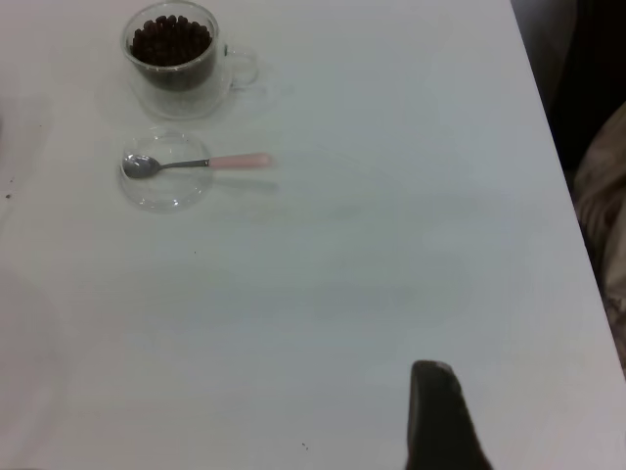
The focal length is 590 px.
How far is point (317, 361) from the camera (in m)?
0.472
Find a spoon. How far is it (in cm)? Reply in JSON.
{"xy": [138, 166], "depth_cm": 55.7}
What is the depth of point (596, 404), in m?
0.457
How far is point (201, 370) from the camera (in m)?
0.469
